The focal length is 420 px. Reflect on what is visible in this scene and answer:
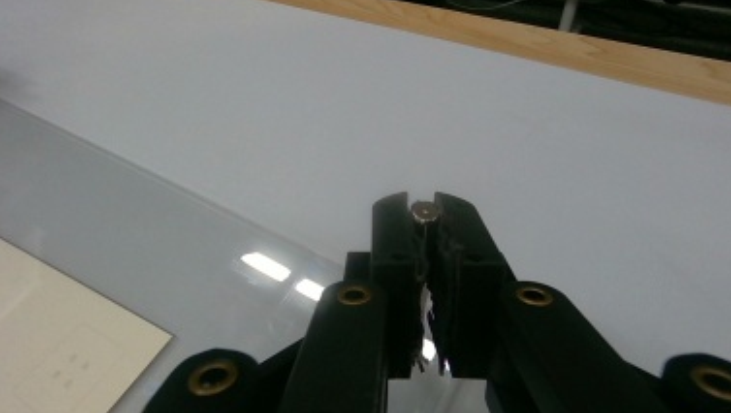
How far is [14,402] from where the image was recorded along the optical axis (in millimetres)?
137

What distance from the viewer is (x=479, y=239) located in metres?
0.083

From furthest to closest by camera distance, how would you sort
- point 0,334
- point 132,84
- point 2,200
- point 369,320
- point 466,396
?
point 132,84 > point 2,200 > point 0,334 > point 466,396 > point 369,320

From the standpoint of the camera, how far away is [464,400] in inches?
5.00

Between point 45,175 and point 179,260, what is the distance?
0.337 feet

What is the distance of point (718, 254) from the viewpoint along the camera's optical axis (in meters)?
0.154

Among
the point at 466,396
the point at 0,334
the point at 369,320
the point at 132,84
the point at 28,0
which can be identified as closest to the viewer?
the point at 369,320

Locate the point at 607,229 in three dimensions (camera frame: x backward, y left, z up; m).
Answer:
(-0.167, -0.098, -0.009)

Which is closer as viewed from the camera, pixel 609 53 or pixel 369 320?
pixel 369 320

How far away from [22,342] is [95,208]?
64 millimetres

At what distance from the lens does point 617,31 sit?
1573 mm

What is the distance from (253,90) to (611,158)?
0.198 metres

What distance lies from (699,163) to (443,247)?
0.172m

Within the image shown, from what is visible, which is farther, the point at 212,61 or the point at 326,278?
the point at 212,61

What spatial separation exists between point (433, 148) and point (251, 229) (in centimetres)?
9.5

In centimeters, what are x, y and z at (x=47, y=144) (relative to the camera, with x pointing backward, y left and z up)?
(-23.2, 17.2, 3.4)

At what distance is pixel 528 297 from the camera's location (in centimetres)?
7.2

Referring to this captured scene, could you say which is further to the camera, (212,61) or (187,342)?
(212,61)

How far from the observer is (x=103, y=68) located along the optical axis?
0.288 meters

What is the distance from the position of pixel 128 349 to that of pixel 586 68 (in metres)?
0.307

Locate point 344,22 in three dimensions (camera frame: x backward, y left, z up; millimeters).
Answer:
(-312, 15, 136)

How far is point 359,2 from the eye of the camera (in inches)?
15.05

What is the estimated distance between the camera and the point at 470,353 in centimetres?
7.8
